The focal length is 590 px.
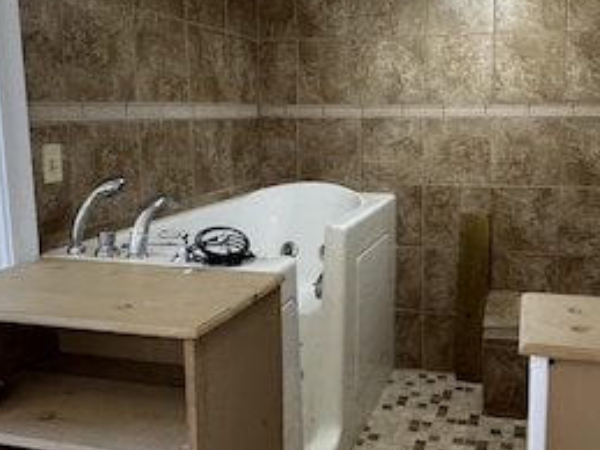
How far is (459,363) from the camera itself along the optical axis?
2.93m

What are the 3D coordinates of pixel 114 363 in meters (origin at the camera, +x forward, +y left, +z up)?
(1.68, 0.45, -0.35)

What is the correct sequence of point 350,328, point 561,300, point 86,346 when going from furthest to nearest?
point 350,328, point 86,346, point 561,300

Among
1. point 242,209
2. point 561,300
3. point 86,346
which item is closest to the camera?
point 561,300

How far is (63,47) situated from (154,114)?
1.61ft

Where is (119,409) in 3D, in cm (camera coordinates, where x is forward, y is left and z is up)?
(145, 38, -40)

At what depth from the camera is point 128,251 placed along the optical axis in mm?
1985

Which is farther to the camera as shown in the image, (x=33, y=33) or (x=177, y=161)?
(x=177, y=161)

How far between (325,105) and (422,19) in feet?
2.19

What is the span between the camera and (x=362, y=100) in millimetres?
2993

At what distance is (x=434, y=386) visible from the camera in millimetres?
2910

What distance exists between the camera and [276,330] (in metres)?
1.52

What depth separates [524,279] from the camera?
9.24 ft

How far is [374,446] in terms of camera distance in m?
2.43

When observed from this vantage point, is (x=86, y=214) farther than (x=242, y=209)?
No

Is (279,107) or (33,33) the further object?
(279,107)

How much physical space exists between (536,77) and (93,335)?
214cm

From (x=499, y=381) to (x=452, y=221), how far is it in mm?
813

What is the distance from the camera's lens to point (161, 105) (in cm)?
244

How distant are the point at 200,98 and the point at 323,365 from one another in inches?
49.9

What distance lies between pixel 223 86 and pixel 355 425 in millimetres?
1634

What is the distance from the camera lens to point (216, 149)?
284 cm

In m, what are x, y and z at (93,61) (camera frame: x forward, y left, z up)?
(2.08, 0.64, 0.55)
